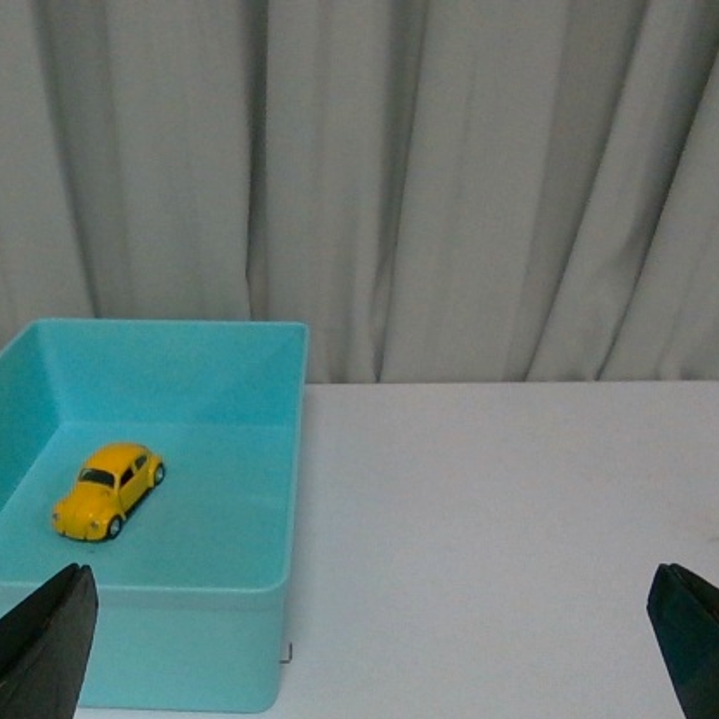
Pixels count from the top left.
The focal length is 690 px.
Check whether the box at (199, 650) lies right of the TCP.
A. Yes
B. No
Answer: B
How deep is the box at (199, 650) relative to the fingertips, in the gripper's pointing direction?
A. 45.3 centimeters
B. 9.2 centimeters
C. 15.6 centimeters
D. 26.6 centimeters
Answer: C
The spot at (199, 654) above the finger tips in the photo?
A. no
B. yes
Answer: A
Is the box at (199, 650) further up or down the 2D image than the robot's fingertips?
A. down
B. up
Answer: A
